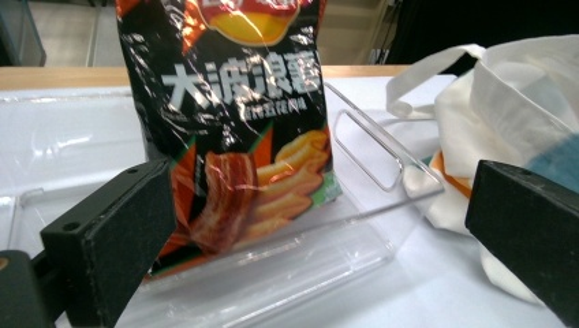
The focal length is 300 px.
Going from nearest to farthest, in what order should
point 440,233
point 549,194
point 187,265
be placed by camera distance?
point 549,194, point 187,265, point 440,233

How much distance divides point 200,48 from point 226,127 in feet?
0.136

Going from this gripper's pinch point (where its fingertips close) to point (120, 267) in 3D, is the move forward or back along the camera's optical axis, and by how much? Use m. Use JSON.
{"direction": "back", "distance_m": 0.047}

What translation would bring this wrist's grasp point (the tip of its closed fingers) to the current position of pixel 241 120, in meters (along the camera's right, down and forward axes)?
(-0.036, -0.025, 0.047)

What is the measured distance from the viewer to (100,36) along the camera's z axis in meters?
2.100

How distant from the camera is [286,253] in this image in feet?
0.744

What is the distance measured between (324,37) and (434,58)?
1600mm

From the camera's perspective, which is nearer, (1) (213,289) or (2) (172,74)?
(2) (172,74)

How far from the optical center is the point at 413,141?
0.386 m

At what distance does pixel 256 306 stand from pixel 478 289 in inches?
6.86

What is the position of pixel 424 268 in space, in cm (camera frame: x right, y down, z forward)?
(10.8, 8.4, 23.7)

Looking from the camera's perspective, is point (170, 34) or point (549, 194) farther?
point (170, 34)

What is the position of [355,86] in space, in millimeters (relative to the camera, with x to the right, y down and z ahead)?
(110, -128, 491)

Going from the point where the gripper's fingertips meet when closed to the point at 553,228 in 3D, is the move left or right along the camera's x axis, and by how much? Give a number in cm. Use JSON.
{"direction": "right", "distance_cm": 5.0}

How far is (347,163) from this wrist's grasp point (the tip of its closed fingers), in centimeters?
22.2

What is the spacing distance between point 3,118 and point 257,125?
0.294 metres

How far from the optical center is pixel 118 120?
0.316m

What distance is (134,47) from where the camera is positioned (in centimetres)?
13.7

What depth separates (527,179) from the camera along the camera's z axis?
0.076 metres

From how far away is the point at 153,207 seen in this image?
78mm

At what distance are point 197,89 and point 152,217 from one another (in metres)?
0.088

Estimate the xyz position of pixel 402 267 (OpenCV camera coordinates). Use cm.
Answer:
(9.0, 8.2, 23.5)

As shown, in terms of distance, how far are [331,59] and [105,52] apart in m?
1.542

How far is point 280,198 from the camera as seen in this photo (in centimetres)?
17.9

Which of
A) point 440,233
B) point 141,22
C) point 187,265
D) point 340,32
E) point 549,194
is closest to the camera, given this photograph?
point 549,194

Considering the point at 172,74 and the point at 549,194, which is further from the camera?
the point at 172,74

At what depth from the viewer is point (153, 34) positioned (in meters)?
0.140
